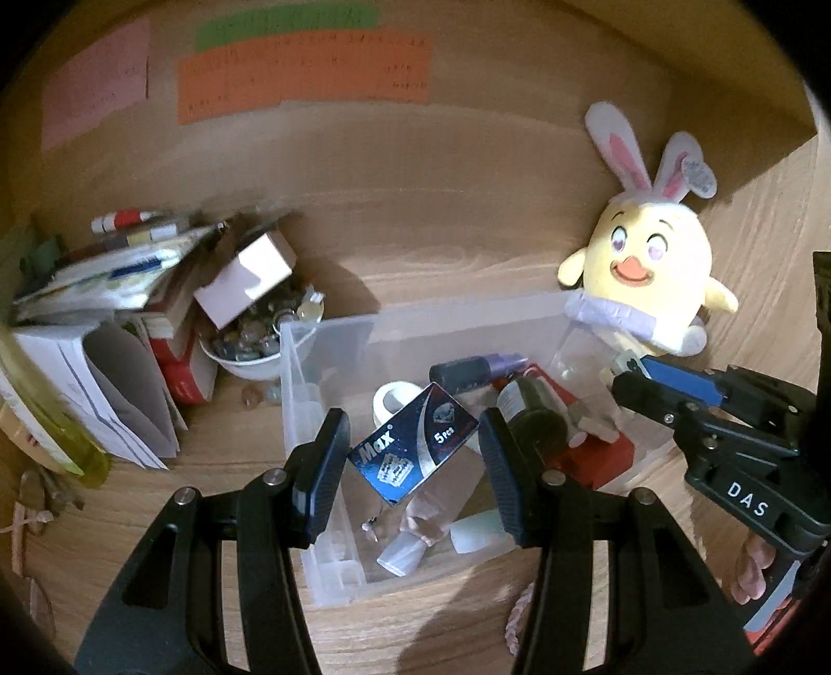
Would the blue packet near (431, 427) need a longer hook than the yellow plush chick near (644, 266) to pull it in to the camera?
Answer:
no
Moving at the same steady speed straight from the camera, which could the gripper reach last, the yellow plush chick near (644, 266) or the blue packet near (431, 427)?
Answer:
the yellow plush chick
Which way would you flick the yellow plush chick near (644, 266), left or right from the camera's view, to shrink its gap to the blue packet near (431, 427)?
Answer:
left
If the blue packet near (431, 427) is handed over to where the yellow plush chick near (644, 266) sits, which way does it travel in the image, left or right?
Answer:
right
